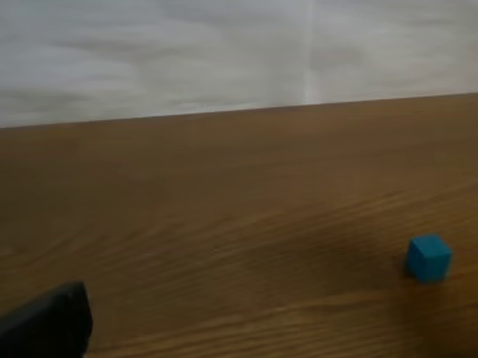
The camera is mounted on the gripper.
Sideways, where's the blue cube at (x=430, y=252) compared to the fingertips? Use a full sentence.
The side-to-side move that centers the gripper on the blue cube at (x=430, y=252) is 10.5 cm right.
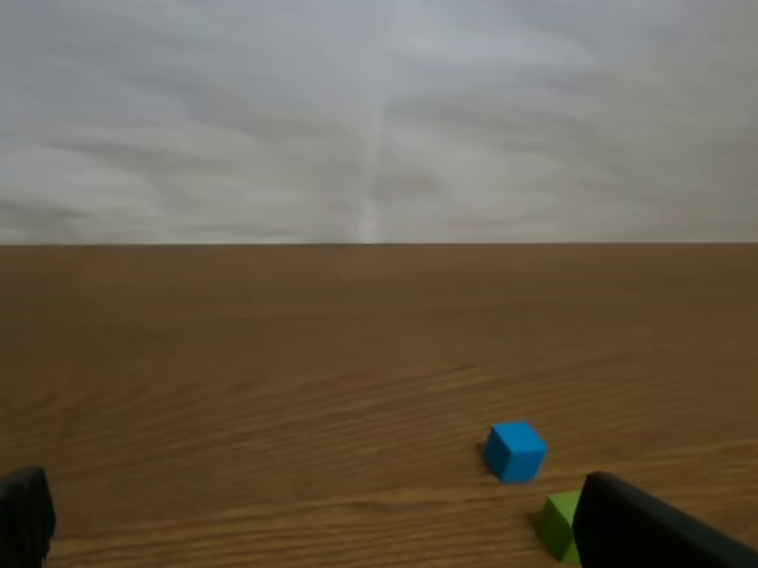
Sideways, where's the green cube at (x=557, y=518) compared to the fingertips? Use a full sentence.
The side-to-side move that centers the gripper on the green cube at (x=557, y=518) is 13.3 cm right.
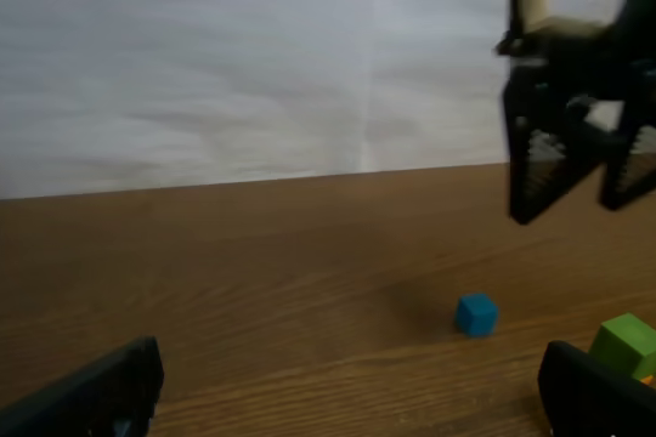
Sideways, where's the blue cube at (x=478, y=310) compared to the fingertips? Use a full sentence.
The side-to-side move that centers the gripper on the blue cube at (x=478, y=310) is 10.6 cm right.
